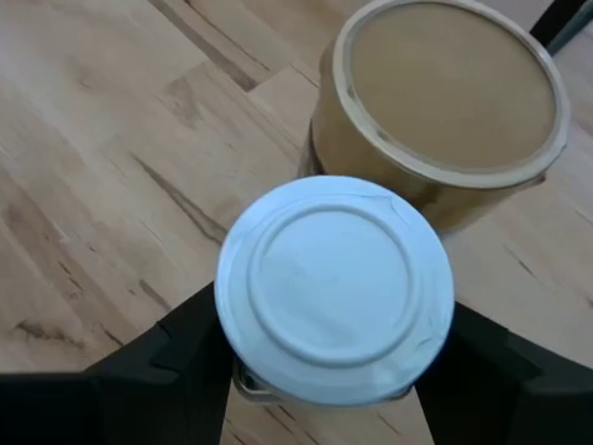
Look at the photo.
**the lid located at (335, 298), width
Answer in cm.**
Close to 4.4cm.

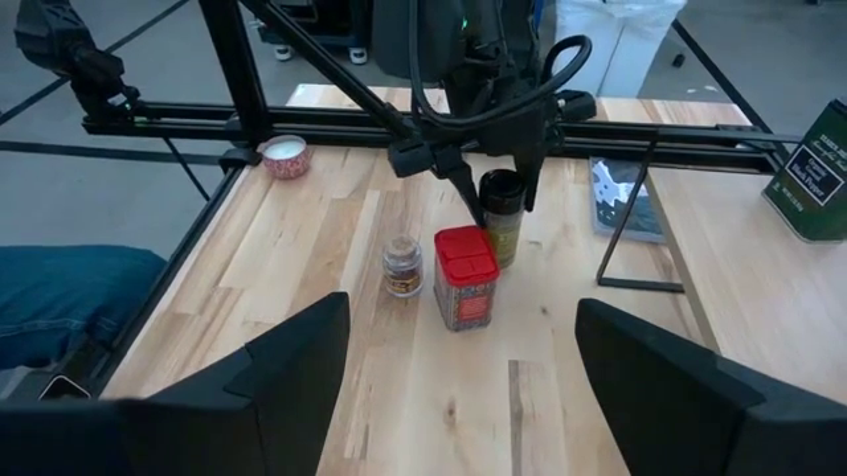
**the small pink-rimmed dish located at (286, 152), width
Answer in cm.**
Close to 6.2cm.

